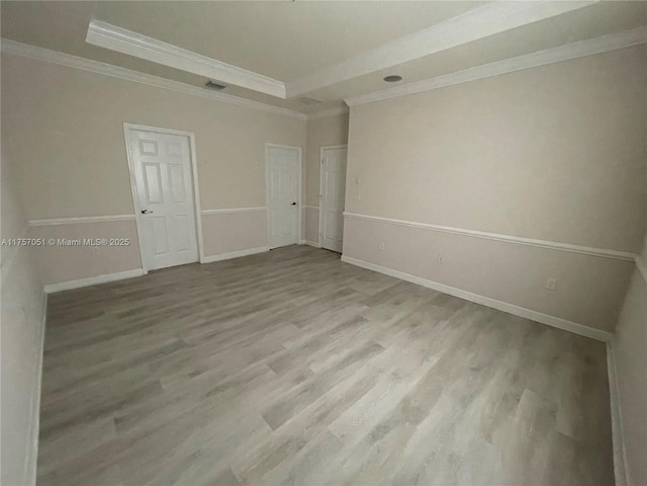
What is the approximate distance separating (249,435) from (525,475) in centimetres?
150

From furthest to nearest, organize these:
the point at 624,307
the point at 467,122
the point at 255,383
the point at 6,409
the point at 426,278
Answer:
the point at 426,278, the point at 467,122, the point at 624,307, the point at 255,383, the point at 6,409

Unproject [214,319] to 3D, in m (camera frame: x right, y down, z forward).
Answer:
(-1.13, 0.79, 2.85)

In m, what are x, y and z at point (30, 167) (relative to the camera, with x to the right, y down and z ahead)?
(-3.23, -0.83, 3.03)

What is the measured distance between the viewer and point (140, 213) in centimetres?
386

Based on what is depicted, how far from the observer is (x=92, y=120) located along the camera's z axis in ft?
10.9

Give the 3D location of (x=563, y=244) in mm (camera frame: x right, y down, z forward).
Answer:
(2399, 15, 2740)

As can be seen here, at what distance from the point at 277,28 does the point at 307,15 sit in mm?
376

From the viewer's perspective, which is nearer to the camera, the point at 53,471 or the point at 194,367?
the point at 53,471

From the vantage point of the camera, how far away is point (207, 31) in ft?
8.99

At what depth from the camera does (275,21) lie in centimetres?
254

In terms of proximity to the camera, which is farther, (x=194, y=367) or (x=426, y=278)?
(x=426, y=278)

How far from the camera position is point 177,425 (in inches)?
64.7

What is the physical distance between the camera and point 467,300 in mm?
3459

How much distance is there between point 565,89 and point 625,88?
402 millimetres

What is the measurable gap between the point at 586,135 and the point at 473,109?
109 cm

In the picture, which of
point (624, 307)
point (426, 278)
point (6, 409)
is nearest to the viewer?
point (6, 409)

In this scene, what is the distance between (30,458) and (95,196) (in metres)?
3.03

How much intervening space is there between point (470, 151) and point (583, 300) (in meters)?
1.92

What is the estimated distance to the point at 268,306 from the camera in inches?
124

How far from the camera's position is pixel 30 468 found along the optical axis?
1.34 m

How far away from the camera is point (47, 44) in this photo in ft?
9.11
